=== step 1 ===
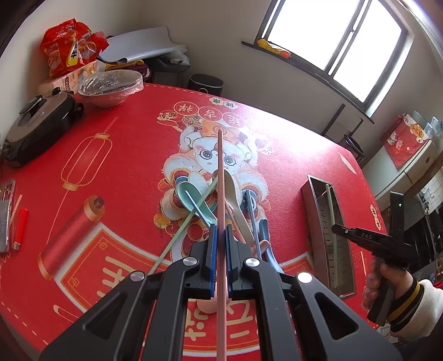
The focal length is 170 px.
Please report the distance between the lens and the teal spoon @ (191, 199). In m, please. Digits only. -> 0.259
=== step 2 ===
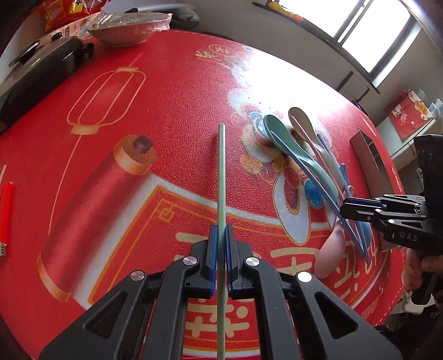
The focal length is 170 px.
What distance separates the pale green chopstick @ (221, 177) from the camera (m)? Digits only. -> 0.139
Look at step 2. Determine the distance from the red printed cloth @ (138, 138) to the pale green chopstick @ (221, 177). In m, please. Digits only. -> 0.093
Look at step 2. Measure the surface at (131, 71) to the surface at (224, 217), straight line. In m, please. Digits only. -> 0.262
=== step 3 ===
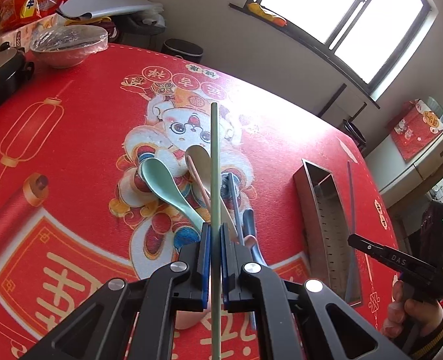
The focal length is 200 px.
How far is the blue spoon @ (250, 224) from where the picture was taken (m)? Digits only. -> 0.267
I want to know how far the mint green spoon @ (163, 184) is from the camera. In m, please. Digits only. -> 0.242
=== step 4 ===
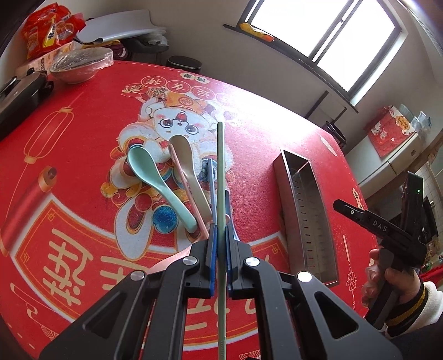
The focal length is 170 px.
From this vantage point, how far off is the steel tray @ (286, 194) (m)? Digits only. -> 0.298
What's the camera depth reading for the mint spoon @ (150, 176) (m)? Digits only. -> 0.220
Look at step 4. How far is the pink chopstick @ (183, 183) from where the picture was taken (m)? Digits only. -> 0.235
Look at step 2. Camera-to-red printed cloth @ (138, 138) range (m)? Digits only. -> 0.152
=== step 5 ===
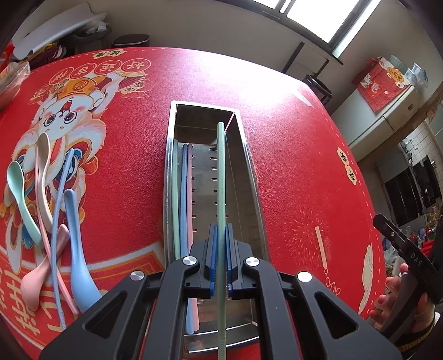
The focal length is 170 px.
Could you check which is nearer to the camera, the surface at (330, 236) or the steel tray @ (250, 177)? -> steel tray @ (250, 177)
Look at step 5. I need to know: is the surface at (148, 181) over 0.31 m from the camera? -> no
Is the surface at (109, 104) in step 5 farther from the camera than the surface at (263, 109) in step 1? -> no
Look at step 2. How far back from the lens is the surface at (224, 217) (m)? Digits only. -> 0.121
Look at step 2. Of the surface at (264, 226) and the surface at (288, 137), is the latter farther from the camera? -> yes
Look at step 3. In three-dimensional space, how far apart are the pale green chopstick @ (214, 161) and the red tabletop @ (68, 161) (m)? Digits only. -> 0.211
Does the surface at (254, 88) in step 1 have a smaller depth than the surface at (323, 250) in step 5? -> no
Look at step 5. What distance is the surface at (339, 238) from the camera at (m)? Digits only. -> 0.241
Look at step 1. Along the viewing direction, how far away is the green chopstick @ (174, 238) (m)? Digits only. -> 0.235
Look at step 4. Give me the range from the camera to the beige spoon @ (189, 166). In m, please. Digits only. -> 0.253
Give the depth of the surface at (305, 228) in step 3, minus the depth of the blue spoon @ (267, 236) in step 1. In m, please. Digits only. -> 0.047
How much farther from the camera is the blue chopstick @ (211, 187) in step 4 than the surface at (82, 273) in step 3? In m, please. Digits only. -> 0.098
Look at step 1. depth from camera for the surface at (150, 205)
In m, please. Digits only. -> 0.257
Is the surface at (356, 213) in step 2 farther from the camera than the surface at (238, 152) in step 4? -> no
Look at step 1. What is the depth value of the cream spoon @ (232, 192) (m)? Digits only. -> 0.300
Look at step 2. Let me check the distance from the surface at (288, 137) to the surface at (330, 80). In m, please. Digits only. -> 1.540
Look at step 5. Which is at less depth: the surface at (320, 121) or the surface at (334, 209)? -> surface at (334, 209)
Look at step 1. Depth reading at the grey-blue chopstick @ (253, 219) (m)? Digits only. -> 0.281
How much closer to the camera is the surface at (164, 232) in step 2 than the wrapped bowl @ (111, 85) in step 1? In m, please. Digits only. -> 0.203
